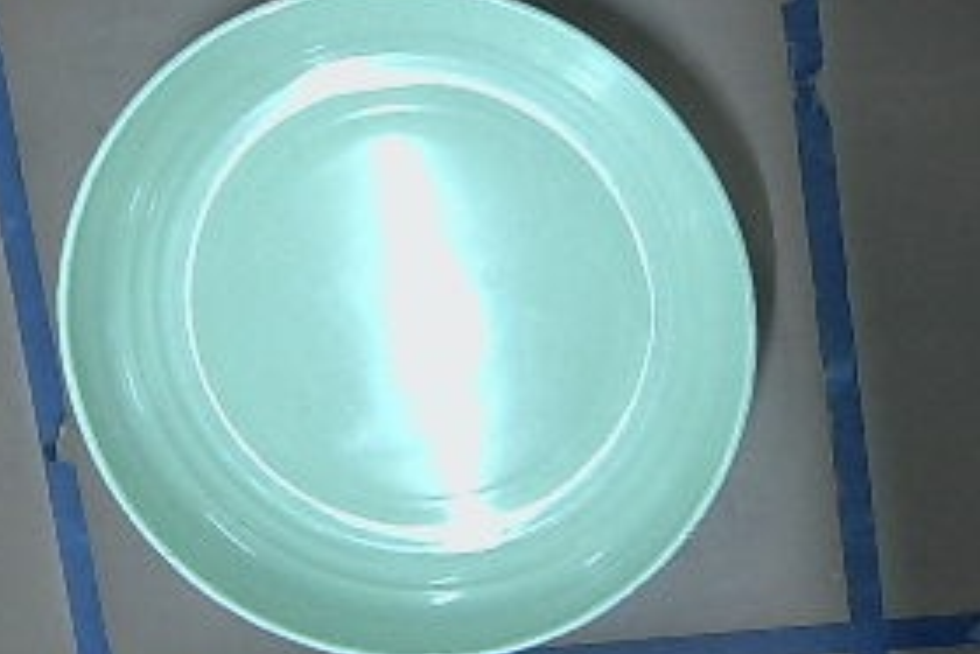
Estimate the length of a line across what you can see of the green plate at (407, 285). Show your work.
Real size ≈ 20.6 cm
Opposite edges: (61, 320), (754, 320)
Size in pixels = 754 - 61 = 693 px
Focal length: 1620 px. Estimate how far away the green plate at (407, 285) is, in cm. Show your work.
Depth = focal length * real size / size in pixels = 1620 * 20.6 / 693 = 48.2 cm
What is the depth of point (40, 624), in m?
0.52
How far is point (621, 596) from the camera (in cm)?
47.4
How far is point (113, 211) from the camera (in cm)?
48.1
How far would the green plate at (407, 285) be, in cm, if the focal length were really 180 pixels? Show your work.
Depth = focal length * real size / size in pixels = 180 * 20.6 / 693 = 5.4 cm
